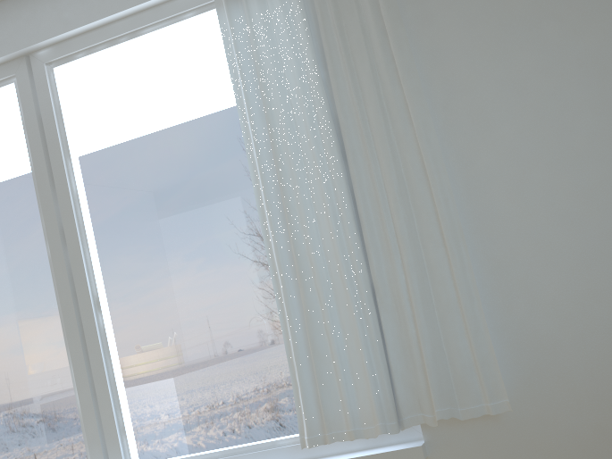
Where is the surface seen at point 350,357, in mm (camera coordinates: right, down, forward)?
(159, 454, 2797)

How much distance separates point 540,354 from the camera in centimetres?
267

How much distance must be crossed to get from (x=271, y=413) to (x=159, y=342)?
564mm

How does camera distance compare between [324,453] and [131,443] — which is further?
[131,443]

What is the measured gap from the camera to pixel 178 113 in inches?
130

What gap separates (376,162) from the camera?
2.83m

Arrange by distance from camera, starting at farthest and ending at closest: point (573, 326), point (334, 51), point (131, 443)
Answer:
1. point (131, 443)
2. point (334, 51)
3. point (573, 326)

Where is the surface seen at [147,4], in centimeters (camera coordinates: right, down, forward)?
(-64, -92, 328)

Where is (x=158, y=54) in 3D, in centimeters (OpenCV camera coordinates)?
(-61, -73, 334)

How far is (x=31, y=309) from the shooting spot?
3.54 meters

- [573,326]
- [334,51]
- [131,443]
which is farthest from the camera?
[131,443]

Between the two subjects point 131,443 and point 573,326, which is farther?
point 131,443

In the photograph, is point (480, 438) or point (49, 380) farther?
point (49, 380)

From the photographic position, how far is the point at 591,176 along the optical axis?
2621 mm

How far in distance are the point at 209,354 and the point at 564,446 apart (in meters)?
1.41

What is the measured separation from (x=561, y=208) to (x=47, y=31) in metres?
2.25

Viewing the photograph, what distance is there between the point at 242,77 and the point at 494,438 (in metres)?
1.61

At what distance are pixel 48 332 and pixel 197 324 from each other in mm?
721

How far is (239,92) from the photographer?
121 inches

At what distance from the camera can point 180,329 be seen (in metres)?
3.28

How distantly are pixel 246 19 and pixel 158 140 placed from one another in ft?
2.15

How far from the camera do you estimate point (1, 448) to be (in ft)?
11.7

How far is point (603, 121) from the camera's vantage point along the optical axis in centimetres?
261
